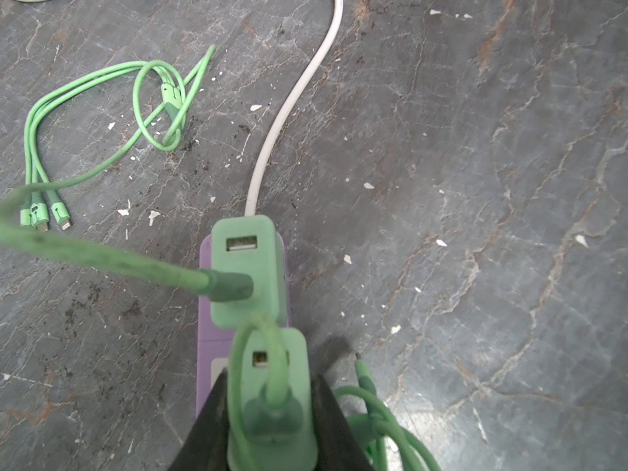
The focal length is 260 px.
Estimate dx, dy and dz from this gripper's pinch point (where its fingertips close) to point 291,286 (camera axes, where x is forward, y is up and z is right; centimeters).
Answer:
(7.8, 1.9, 0.0)

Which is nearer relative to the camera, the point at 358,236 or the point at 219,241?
the point at 219,241

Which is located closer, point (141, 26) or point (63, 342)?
point (63, 342)

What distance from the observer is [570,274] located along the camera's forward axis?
180 millimetres

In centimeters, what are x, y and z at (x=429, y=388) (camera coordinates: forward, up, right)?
(16.1, -8.1, 6.3)

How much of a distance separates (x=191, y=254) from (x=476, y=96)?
23.0 centimetres

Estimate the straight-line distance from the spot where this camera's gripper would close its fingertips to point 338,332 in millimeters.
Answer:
79

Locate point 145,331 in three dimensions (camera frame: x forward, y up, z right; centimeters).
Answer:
(16.0, -6.0, -11.2)

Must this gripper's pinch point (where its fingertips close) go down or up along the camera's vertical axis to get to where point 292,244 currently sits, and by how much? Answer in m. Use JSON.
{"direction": "up", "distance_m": 0.044}

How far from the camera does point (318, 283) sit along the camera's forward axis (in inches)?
6.80

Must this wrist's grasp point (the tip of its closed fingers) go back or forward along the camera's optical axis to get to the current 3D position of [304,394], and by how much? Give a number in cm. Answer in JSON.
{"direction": "back", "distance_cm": 1.9}

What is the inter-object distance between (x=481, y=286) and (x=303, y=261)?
108mm

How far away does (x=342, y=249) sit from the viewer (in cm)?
17.9

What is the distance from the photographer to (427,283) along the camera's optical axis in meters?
0.175

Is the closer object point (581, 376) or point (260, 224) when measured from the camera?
point (260, 224)

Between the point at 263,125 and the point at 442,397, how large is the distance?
0.663 ft

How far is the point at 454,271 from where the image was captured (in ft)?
0.584

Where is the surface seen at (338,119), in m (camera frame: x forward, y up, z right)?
(0.203, 0.082, 0.017)

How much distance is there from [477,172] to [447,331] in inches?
3.96

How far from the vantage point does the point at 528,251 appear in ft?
0.599

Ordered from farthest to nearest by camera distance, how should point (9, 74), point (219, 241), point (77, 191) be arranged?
point (9, 74) → point (77, 191) → point (219, 241)

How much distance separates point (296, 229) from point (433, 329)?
0.100 m

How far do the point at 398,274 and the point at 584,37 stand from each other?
0.215m

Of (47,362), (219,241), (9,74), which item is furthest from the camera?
(9,74)

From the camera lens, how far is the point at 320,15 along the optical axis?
0.227 meters

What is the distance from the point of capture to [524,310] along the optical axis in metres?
0.174

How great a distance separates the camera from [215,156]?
193 mm
